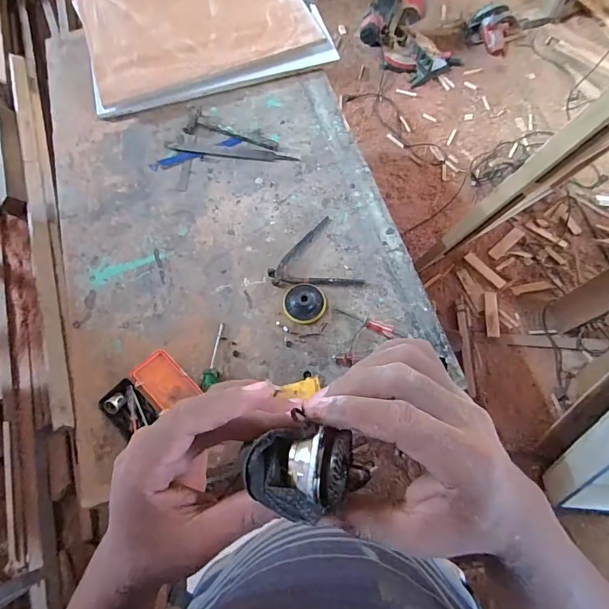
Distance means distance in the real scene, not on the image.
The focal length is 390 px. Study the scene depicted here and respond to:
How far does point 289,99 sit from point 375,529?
1177 millimetres

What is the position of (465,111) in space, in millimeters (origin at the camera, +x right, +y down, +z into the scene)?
(920, -1105, 2232)

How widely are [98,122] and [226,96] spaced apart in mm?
380

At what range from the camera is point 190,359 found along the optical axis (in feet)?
2.77

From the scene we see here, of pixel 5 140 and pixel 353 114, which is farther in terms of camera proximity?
pixel 353 114

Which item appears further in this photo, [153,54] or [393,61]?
[393,61]

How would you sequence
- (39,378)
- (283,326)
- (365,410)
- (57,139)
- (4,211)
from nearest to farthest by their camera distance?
1. (365,410)
2. (283,326)
3. (57,139)
4. (39,378)
5. (4,211)

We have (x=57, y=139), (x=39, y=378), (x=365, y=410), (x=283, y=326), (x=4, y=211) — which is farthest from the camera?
(x=4, y=211)

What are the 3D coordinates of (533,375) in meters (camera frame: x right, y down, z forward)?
(0.910, 0.283, 1.553)

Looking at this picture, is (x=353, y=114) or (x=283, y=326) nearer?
(x=283, y=326)

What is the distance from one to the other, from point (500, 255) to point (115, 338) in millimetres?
1636

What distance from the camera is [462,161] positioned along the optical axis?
2.01 m

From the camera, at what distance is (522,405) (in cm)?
149.7

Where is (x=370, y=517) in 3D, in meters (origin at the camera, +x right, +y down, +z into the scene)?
(0.039, 0.125, 0.229)

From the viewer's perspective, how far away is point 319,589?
0.31 meters

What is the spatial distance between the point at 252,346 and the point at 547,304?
1402mm

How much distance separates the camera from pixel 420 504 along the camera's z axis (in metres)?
0.22

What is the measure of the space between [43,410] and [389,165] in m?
1.93

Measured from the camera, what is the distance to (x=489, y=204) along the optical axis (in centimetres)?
108.8

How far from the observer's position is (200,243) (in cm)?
95.9

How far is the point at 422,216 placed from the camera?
189.4 cm

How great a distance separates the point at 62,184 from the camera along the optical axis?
1.05 metres

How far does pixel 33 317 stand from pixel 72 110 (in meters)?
0.86
